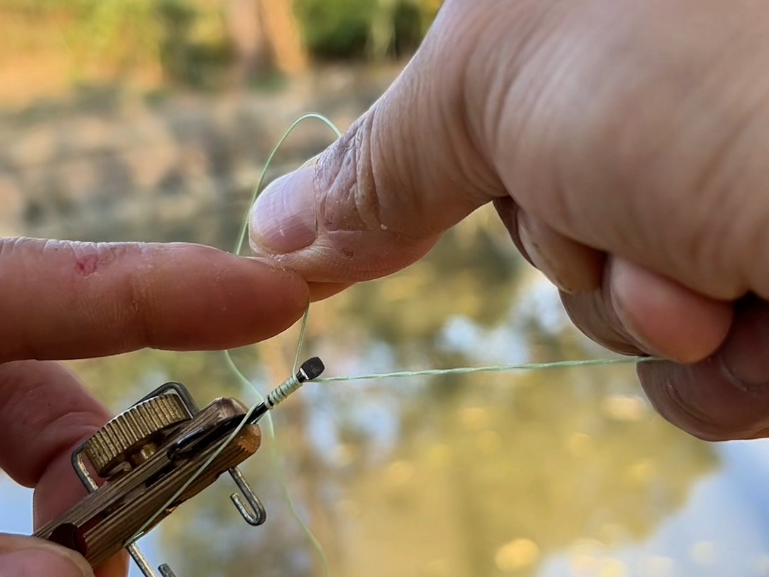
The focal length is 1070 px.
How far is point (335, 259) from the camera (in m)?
0.185
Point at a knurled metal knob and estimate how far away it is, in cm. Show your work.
Location: (134, 433)
Opposite edges: (90, 463), (181, 401)
Apparent span = √((181 − 90)² + (463 − 401)²) = 110 px
True span ≈ 1.7 cm
Depth = focal length × true span / apparent span = 1070 × 1.7 / 110 = 16.5 cm
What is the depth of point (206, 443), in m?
0.166
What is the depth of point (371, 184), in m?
0.171
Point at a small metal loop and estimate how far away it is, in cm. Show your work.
Location: (250, 498)
Opposite edges: (232, 468), (259, 525)
Apparent span = √((259 − 232)² + (525 − 468)²) = 63 px
True span ≈ 1.0 cm
Depth = focal length × true span / apparent span = 1070 × 1.0 / 63 = 17.0 cm
